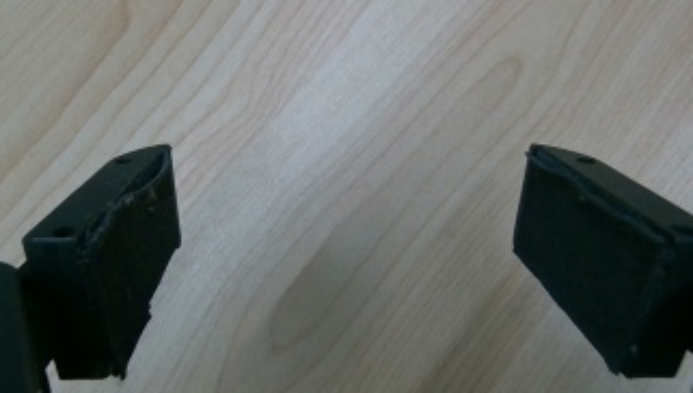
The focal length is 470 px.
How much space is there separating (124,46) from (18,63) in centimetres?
4.6

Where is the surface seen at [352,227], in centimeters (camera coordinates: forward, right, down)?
(12.9, 0.2, 0.9)

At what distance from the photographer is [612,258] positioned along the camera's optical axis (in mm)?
77

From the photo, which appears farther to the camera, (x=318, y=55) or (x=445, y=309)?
(x=318, y=55)

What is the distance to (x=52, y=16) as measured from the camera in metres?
0.173

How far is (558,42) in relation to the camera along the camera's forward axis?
0.448 ft

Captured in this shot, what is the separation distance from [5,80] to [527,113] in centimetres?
18.4

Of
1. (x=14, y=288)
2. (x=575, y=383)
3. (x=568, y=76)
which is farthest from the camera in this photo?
(x=568, y=76)

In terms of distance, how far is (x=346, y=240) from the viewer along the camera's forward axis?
0.422ft

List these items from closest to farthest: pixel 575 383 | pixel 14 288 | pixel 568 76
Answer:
pixel 14 288 → pixel 575 383 → pixel 568 76

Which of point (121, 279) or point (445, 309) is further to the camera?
point (445, 309)

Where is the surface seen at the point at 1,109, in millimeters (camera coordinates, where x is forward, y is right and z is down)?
(163, -128, -32)

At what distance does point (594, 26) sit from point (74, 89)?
17.0 centimetres

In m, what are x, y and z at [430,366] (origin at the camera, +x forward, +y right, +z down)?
(0.116, 0.020, 0.041)

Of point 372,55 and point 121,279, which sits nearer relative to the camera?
point 121,279

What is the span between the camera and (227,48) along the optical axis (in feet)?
0.507

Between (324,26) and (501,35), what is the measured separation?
0.054m

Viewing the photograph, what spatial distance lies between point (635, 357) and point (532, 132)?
0.228ft

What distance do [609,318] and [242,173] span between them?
99 mm

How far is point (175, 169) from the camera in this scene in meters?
0.144

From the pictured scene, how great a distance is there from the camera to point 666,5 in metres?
0.135

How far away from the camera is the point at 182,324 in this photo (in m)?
0.129

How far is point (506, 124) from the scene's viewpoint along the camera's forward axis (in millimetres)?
131
